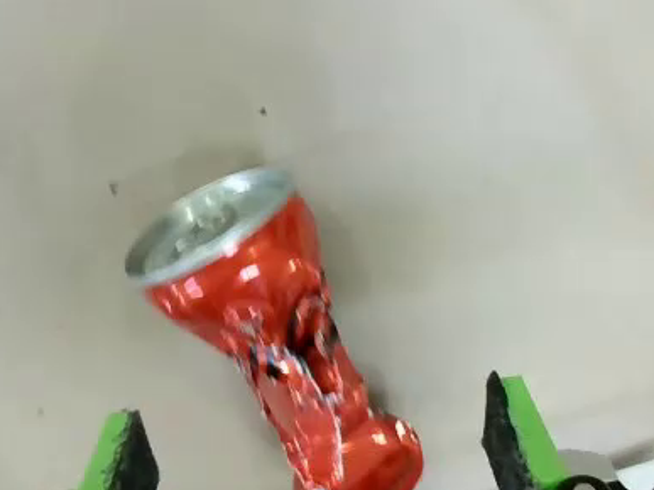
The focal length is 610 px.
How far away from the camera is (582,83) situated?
0.186 meters

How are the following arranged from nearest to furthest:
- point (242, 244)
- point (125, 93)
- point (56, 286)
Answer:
point (242, 244)
point (125, 93)
point (56, 286)

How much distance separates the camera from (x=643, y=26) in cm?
18.0

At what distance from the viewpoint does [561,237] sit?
0.208 meters

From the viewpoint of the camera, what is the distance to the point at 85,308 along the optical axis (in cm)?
19.5

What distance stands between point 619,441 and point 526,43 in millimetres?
192

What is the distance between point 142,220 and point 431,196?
3.63 inches

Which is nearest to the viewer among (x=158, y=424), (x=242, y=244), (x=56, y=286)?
(x=242, y=244)

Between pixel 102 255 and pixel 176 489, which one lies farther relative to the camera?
pixel 176 489

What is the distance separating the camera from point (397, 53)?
0.575 feet

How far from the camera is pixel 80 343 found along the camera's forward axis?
20.1 centimetres

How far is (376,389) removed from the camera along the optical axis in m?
0.224

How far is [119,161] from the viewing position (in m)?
0.177

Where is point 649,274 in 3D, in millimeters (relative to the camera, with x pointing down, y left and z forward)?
(12, -129, 221)

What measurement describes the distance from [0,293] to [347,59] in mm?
138

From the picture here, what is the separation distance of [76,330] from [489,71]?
0.161 meters

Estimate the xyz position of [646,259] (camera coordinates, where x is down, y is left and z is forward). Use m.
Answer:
(0.005, -0.125, 0.218)

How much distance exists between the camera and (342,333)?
212 millimetres

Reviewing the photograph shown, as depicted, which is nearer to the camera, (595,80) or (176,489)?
(595,80)

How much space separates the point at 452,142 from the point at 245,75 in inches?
2.64

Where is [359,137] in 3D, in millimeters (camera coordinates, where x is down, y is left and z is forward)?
(-33, -10, 184)

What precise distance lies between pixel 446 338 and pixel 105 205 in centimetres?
12.7

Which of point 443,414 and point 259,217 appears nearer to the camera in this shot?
point 259,217
